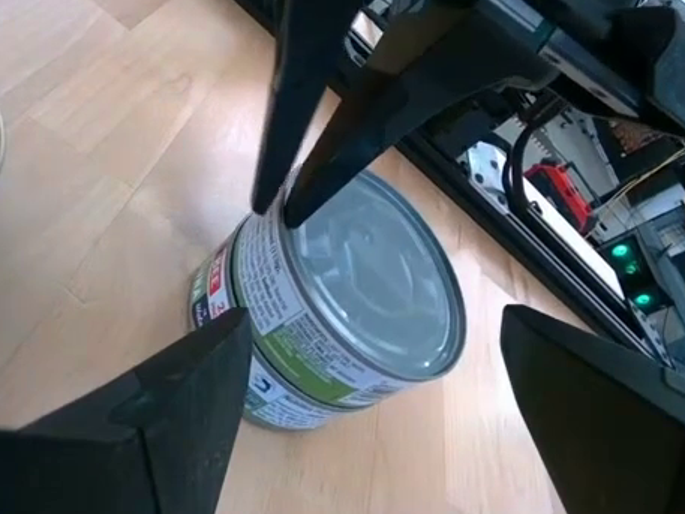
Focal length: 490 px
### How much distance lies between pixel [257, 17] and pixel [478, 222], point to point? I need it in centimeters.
23.7

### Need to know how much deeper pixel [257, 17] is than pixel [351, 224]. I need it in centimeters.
17.1

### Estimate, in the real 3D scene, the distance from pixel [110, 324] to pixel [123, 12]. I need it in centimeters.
17.2

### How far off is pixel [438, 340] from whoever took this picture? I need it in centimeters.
16.3

